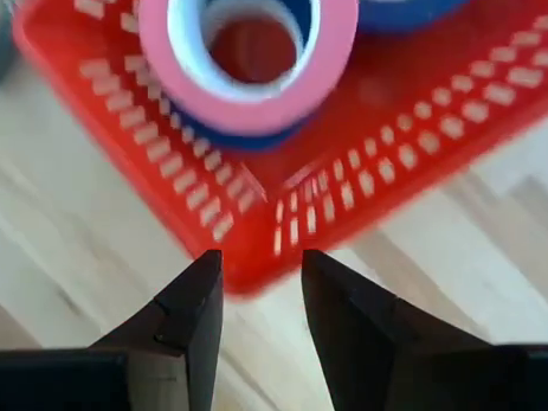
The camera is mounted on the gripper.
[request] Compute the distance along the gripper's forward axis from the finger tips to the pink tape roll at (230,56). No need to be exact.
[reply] 7 cm
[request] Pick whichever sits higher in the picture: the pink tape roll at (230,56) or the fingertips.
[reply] the pink tape roll at (230,56)
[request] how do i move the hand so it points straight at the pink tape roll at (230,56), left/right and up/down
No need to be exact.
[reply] 1 cm left / 6 cm up
